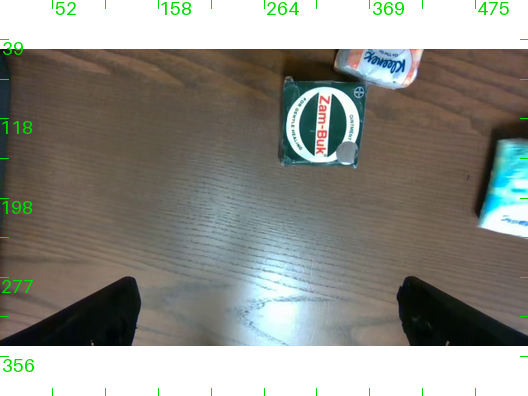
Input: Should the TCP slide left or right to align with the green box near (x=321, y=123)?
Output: right
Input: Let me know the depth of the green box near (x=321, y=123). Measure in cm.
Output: 20.2
